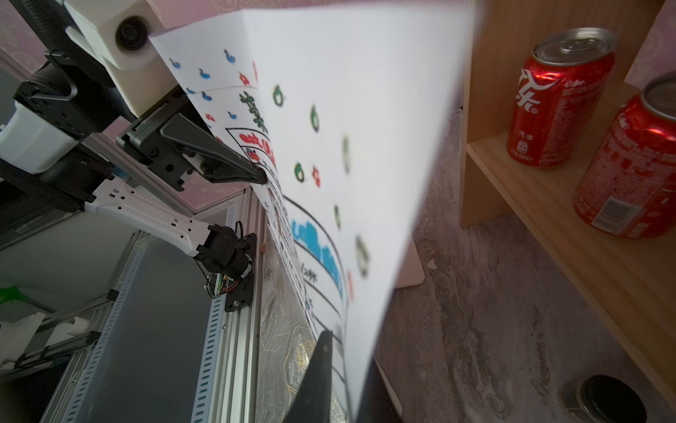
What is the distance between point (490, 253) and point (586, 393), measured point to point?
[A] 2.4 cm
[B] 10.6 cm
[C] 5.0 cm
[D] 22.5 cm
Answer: D
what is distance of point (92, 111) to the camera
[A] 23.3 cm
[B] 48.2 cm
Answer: A
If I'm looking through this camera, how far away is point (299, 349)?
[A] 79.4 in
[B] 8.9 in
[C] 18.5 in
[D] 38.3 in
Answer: C
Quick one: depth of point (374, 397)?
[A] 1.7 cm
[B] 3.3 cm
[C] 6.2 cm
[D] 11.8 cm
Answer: C
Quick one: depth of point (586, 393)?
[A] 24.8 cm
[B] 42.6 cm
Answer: A
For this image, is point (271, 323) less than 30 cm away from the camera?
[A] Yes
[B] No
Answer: B
